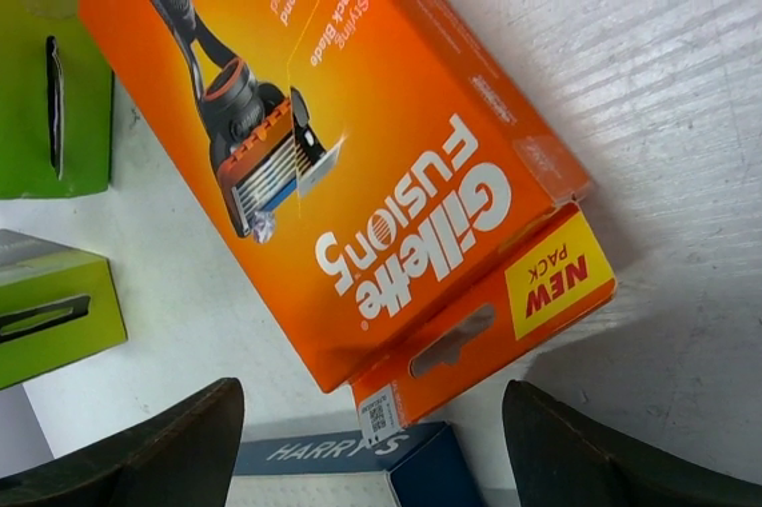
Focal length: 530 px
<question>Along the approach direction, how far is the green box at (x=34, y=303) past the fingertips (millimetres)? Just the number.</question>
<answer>104</answer>
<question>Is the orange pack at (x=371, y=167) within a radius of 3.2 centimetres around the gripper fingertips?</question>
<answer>no</answer>
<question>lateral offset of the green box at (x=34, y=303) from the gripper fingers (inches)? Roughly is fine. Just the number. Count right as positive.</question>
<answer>-7</answer>
